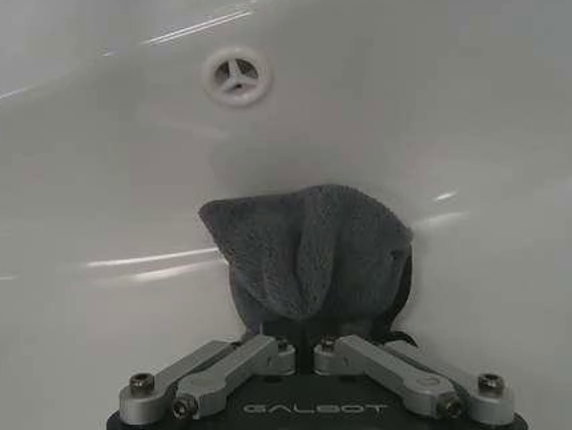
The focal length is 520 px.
Operator: Which of the spot at pixel (406, 40) or the spot at pixel (81, 168) is the shorter distance from the camera?
Robot: the spot at pixel (406, 40)
Operator: Guess how far the spot at pixel (153, 29) is from the lens. In mm, please. A rough figure will do. Don't use digits.
Robot: two hundred thirteen millimetres
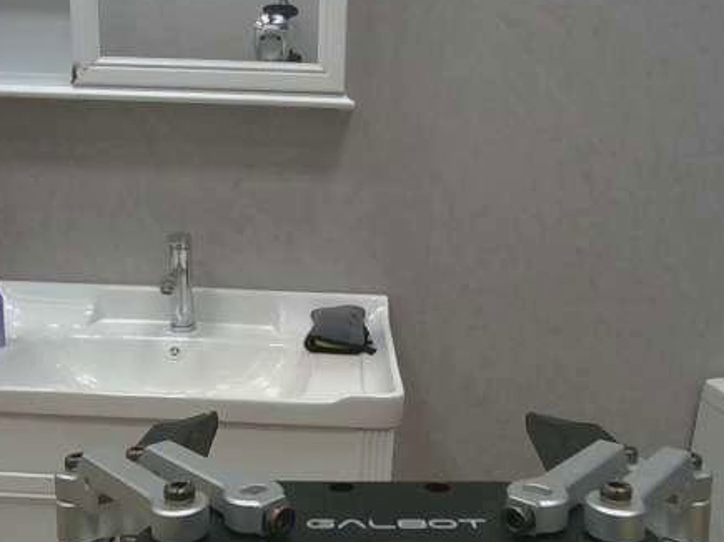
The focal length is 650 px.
Operator: Guess how far the spot at pixel (213, 310) is from the lens. In mm, please. A rough figure will do. Don't use digits.
Robot: one thousand three hundred five millimetres
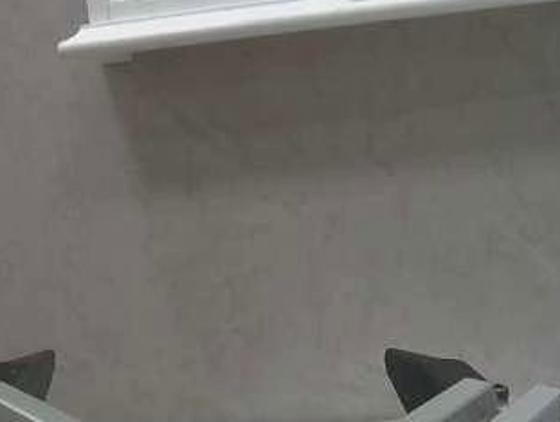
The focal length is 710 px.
Operator: Guess how far the spot at pixel (559, 179) is from the lens. In mm, please. A rough figure will do. Don't use digits.
Robot: six hundred fifty-nine millimetres
